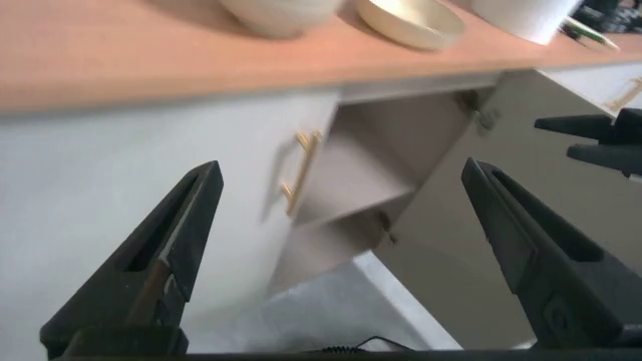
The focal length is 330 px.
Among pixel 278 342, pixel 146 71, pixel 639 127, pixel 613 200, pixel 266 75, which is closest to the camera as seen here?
pixel 146 71

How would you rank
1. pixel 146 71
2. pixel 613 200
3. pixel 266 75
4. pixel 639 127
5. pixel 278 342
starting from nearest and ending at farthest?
1. pixel 146 71
2. pixel 266 75
3. pixel 639 127
4. pixel 613 200
5. pixel 278 342

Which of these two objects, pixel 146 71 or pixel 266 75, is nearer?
pixel 146 71

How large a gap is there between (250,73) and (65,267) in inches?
9.63

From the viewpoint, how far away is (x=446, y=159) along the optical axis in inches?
27.07

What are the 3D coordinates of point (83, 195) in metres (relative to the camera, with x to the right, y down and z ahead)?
(-0.175, 0.008, 0.239)

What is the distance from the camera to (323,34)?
306 mm

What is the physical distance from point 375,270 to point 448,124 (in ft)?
1.801

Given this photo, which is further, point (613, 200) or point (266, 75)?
point (613, 200)

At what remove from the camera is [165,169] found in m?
0.268

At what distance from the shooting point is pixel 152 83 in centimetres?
18.7

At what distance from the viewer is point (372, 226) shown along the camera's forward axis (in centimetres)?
94.4

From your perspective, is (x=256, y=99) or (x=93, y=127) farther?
(x=256, y=99)

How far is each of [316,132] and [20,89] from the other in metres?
0.229

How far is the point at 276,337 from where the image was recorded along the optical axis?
838mm

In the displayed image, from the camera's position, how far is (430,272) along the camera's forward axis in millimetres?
829

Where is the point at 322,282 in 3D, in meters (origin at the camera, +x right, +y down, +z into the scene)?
(0.005, 0.289, 0.961)

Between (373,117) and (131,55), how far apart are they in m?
0.708

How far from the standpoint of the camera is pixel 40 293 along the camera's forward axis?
0.297 m

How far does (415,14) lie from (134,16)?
13.81 inches

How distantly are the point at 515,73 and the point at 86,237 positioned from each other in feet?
2.082

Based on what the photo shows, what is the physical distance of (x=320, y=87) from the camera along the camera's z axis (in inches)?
11.88

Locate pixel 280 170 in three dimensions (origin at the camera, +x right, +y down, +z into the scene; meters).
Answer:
(-0.047, -0.015, 0.376)
